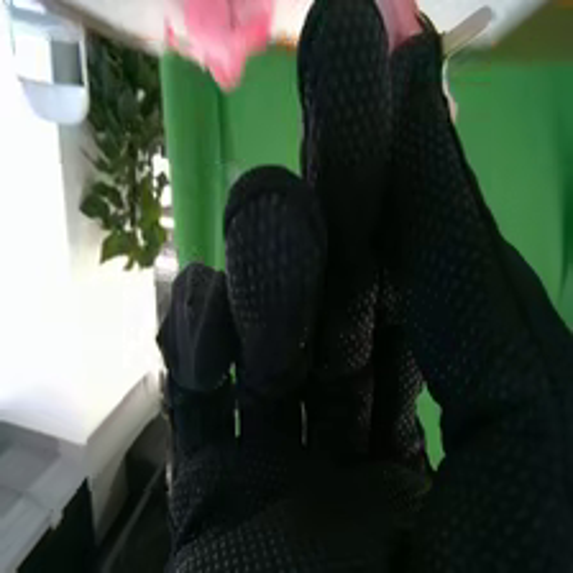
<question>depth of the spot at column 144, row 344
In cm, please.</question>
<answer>The spot at column 144, row 344 has a depth from the camera of 333.0 cm.</answer>
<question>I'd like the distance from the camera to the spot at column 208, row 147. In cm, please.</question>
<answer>The spot at column 208, row 147 lies at roughly 118.2 cm from the camera.</answer>
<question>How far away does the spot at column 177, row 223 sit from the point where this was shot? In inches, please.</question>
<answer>Relative to the camera, the spot at column 177, row 223 sits at a depth of 48.1 in.</answer>
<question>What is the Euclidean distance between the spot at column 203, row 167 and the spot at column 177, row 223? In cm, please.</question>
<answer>The vector from the spot at column 203, row 167 to the spot at column 177, row 223 has a length of 17.6 cm.</answer>
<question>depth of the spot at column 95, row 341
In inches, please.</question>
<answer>Measured from the camera, the spot at column 95, row 341 is 106.9 in away.</answer>
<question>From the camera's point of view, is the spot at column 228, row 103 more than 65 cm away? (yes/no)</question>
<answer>yes</answer>
